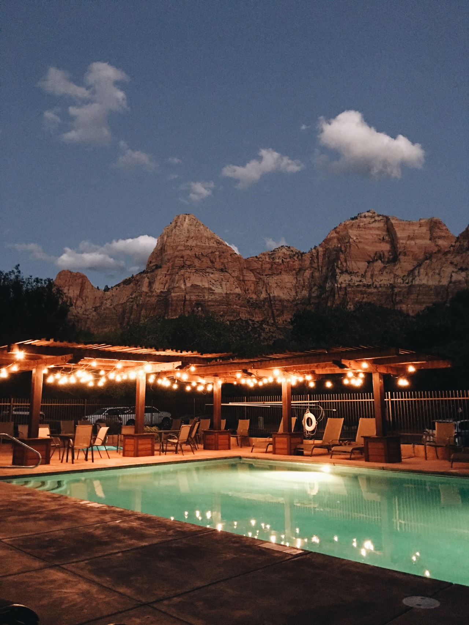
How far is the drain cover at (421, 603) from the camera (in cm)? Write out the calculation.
Opposite edges: (402, 600), (440, 604)
Real size ≈ 21.7 cm
Size in the image = √((440 − 402)² + (604 − 600)²) = 38 px
Focal length ≈ 510 px
Depth = focal length × real size ÷ size in the image = 510 × 21.7 ÷ 38 = 291.2 cm
